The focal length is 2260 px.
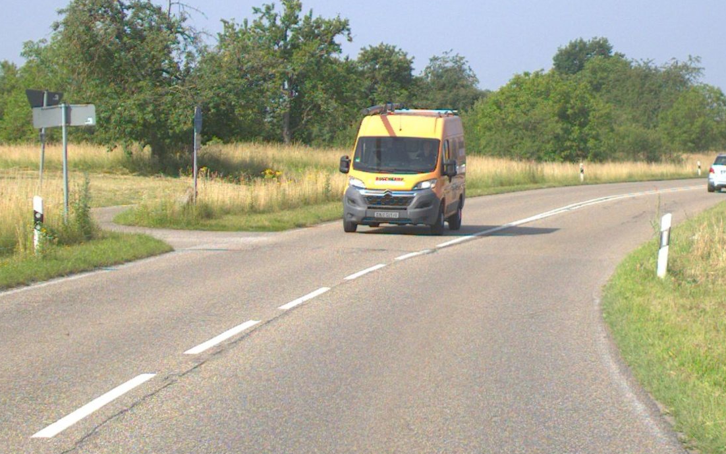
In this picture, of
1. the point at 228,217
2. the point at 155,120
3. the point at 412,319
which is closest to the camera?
the point at 412,319

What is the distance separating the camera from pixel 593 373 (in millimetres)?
17280

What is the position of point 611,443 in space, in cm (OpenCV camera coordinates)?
(142, 123, 1290)

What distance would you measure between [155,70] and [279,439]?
6705cm

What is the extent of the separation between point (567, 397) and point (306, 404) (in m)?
1.91

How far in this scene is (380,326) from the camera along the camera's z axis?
22104 millimetres

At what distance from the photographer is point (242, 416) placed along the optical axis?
14068 mm

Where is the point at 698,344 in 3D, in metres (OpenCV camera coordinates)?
(2.68, 0.94, 18.03)

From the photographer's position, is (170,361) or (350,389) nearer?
(350,389)

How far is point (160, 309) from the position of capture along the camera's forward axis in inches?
936

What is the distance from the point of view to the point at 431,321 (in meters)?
22.6

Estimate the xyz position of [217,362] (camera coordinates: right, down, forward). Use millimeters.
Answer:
(-1157, 1063, 17929)

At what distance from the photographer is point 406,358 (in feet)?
60.4

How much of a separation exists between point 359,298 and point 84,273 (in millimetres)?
4687

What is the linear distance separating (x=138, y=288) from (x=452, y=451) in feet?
49.8

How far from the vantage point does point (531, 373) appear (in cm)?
1727

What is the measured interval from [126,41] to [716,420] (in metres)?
67.1

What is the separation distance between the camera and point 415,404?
1476cm

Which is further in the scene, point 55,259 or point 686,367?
point 55,259

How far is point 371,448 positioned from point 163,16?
220 feet

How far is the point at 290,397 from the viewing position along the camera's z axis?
598 inches

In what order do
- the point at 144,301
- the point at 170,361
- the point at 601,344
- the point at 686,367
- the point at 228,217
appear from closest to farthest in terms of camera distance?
the point at 686,367 → the point at 170,361 → the point at 601,344 → the point at 144,301 → the point at 228,217

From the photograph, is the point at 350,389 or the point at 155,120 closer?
the point at 350,389
